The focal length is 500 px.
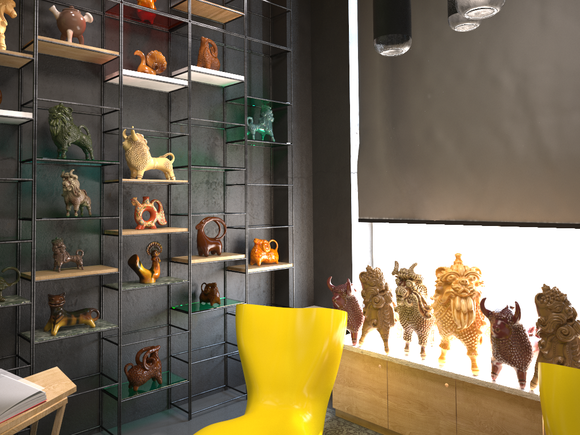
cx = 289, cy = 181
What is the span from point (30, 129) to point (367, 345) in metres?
2.50

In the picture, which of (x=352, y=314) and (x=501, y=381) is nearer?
(x=501, y=381)

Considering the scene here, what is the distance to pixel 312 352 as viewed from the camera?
268 cm

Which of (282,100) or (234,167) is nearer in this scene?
(234,167)

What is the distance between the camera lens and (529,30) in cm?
312

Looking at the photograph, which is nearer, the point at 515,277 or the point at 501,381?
the point at 501,381

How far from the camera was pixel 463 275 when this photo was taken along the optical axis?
8.84 ft

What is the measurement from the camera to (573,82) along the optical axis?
2.93 m

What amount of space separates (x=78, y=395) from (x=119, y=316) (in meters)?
0.47

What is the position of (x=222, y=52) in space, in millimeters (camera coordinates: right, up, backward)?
(-539, 1030, -4023)

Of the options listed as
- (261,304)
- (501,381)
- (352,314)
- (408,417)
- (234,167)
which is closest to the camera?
(501,381)

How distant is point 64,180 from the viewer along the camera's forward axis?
115 inches

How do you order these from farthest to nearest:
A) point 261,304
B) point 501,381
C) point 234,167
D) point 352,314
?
point 261,304, point 234,167, point 352,314, point 501,381

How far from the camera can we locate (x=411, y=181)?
368 cm

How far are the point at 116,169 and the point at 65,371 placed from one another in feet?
4.30

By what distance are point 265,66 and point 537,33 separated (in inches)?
84.4

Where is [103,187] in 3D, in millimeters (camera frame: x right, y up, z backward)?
(-1228, -39, -3296)

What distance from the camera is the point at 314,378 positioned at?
265 centimetres

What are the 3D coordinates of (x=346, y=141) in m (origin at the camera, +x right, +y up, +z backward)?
(0.47, 0.33, -4.16)

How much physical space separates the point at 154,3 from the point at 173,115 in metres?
0.81

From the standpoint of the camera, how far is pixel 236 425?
2.43 metres

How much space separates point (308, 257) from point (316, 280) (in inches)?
8.3

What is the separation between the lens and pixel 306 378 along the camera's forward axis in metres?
2.65
